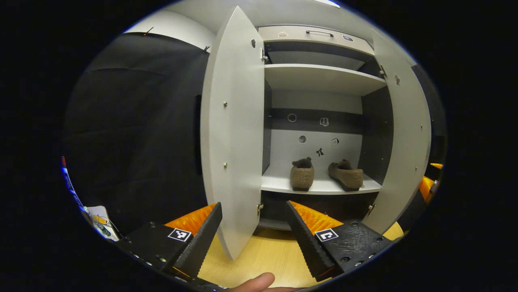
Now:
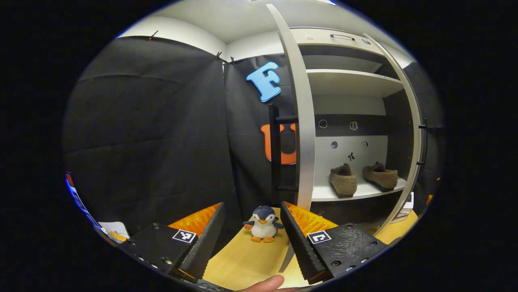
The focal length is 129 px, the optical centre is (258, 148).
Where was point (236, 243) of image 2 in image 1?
hidden
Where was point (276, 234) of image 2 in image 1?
hidden
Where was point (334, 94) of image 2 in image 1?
[308, 90]
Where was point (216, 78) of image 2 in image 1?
[199, 71]
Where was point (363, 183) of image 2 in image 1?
[326, 179]
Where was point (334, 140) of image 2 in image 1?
[303, 134]
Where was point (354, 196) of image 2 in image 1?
[310, 191]
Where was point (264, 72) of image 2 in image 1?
hidden
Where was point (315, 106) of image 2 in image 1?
[286, 101]
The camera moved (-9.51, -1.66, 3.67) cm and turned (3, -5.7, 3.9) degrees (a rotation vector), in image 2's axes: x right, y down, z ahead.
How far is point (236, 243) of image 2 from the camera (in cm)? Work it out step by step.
Match in image 1: hidden, so can't triangulate
Estimated depth ≈ 44.3 cm
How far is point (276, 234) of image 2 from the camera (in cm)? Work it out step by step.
Match in image 1: hidden, so can't triangulate
Estimated depth ≈ 49.9 cm
